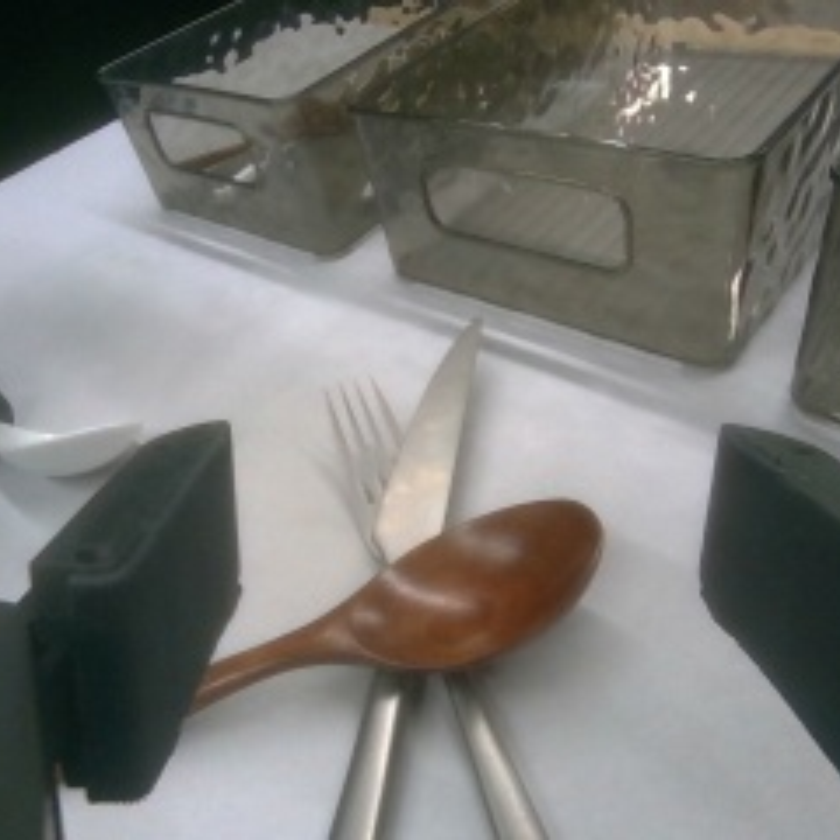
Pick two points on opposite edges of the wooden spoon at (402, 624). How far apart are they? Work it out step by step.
True size ≈ 2.6 cm
Opposite edges: (378, 575), (425, 669)
Apparent size = √((425 − 378)² + (669 − 575)²) = 105 px
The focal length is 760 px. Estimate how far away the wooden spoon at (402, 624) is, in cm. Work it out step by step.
Distance = focal length × true size / apparent size = 760 × 2.6 / 105 = 18.8 cm
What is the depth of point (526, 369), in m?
0.275
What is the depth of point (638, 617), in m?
0.197
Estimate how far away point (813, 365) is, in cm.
21.8
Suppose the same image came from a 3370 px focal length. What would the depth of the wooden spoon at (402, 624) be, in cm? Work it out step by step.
Distance = focal length × true size / apparent size = 3370 × 2.6 / 105 = 83.4 cm
